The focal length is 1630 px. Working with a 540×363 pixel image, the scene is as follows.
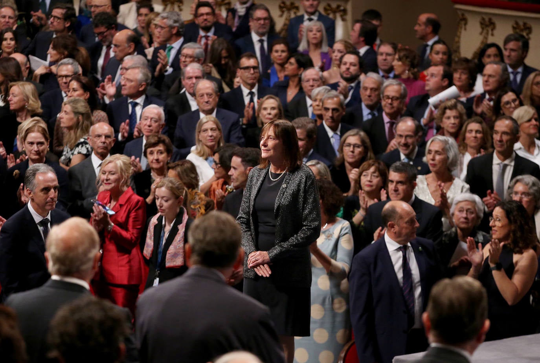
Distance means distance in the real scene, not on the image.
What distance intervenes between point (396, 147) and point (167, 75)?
369 centimetres

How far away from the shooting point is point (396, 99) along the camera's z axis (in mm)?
15602

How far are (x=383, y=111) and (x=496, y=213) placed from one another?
16.2ft

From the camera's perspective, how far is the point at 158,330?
17.4 feet

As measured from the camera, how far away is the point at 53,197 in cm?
1005

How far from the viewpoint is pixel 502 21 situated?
22516 mm

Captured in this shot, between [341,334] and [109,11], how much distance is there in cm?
1056

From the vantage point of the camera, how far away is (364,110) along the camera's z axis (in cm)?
1636

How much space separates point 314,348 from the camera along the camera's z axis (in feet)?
34.3

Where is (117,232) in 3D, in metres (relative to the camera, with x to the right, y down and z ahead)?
(-1.01, 0.34, 10.73)

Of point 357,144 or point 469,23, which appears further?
point 469,23

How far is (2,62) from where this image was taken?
1562cm

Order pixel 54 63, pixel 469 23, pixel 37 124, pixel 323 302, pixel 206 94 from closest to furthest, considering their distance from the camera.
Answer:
1. pixel 323 302
2. pixel 37 124
3. pixel 206 94
4. pixel 54 63
5. pixel 469 23

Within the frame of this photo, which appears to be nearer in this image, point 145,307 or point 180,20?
point 145,307

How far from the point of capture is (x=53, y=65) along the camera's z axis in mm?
17750

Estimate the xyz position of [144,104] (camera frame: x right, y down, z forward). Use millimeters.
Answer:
(-1207, -740, 15586)

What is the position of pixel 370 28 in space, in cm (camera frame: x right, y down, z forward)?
(122, -185, 1973)

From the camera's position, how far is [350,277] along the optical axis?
10.0 meters

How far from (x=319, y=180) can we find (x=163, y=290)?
18.1ft

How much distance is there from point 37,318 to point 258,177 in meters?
3.56

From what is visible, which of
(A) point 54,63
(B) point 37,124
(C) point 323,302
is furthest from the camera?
(A) point 54,63

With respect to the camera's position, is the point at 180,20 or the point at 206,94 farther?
the point at 180,20

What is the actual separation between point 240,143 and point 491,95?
3.60 metres
